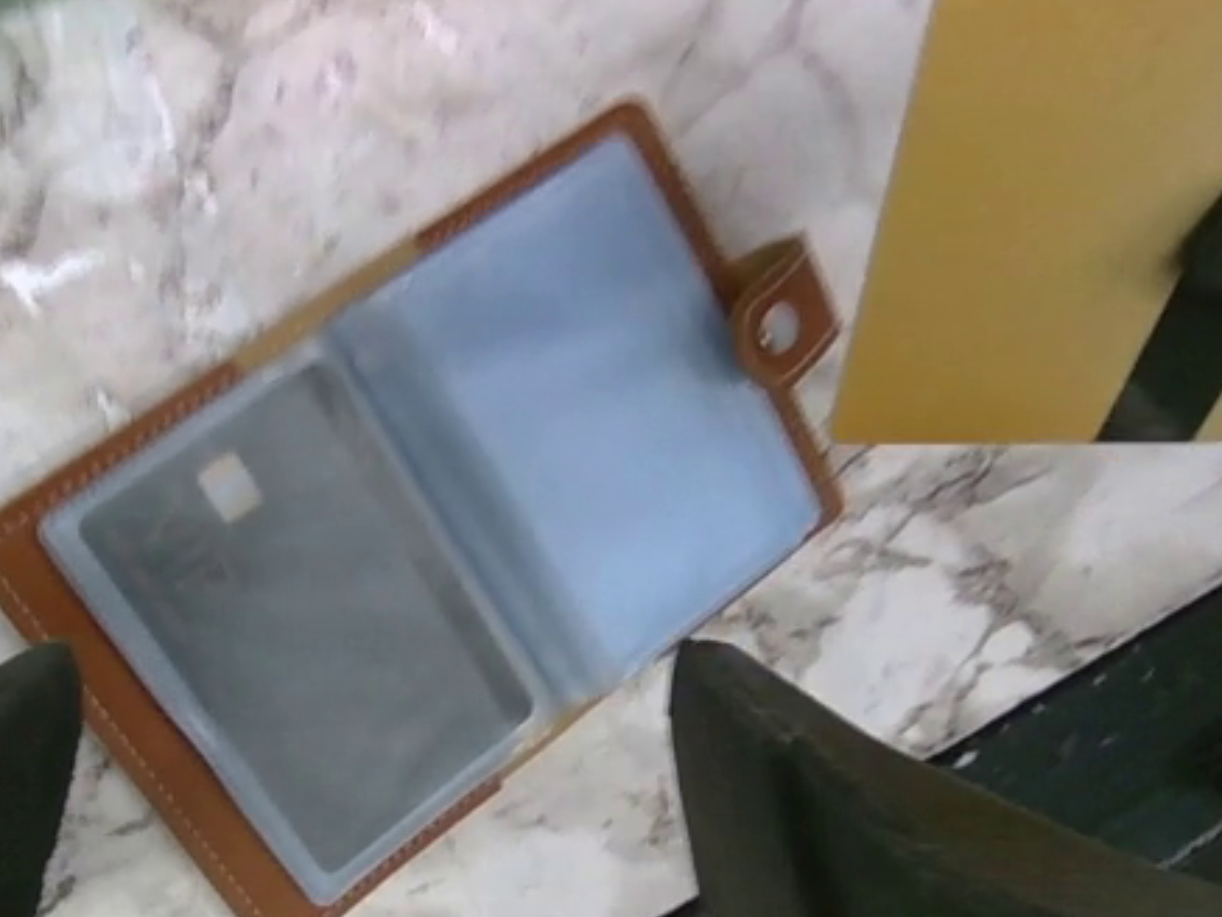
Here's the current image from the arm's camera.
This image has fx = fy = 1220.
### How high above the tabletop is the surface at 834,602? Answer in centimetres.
0.0 centimetres

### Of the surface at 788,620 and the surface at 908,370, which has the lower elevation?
the surface at 788,620

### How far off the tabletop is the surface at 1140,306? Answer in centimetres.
12.3 centimetres

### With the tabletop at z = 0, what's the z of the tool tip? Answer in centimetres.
8.6 centimetres

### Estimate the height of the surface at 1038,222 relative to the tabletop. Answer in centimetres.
12.3 centimetres

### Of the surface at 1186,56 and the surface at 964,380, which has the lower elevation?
the surface at 964,380

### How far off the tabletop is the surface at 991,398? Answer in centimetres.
10.8 centimetres

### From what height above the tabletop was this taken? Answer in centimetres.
22.5 centimetres

